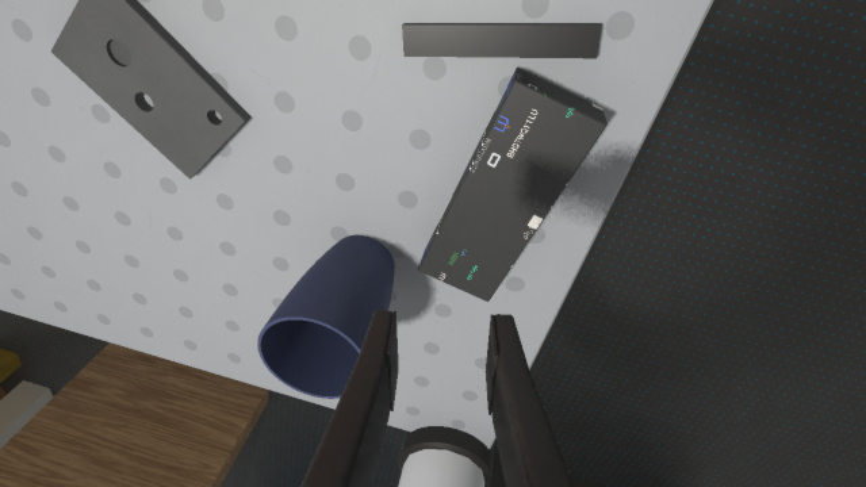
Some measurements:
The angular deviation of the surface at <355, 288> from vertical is 3°.
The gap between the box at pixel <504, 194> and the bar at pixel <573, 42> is 0.6 cm.
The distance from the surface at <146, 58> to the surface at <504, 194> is 22.8 cm.
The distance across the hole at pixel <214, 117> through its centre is 1.0 cm.
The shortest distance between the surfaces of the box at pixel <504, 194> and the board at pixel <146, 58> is 13.7 cm.
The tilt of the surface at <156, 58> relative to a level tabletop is 0°.
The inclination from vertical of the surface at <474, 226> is 90°.
